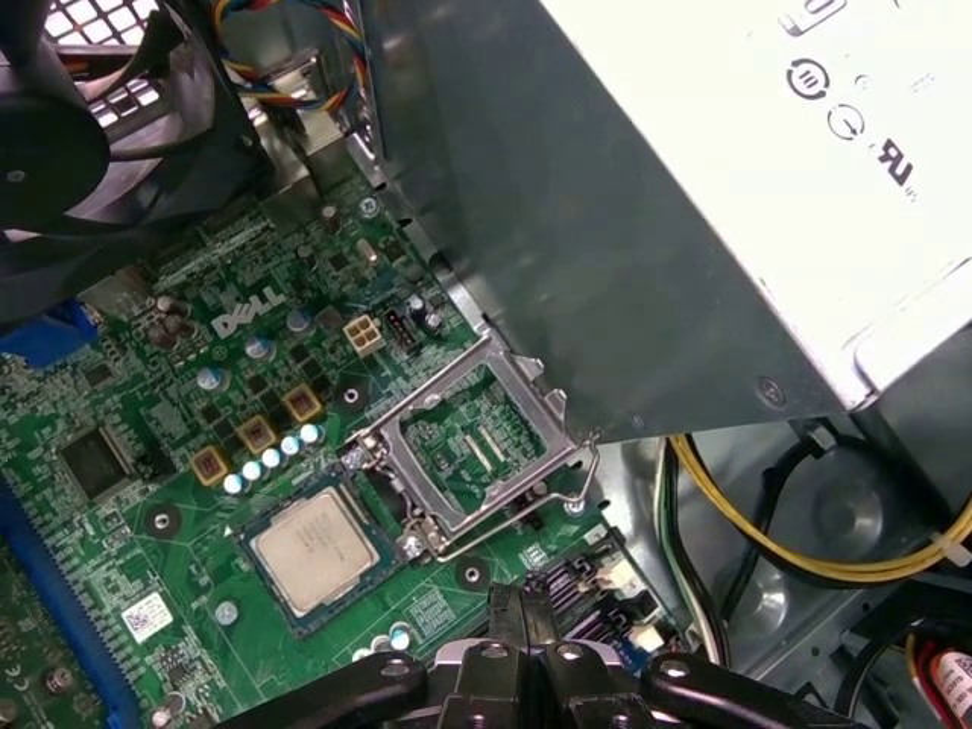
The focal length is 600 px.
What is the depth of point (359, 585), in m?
0.202
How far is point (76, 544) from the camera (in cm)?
19.8
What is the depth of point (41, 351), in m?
0.198
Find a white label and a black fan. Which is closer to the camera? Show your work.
White label: pixel (146, 615), depth ≈ 19.6 cm
Black fan: pixel (69, 190), depth ≈ 13.0 cm
Depths: 13.0 < 19.6
Answer: black fan
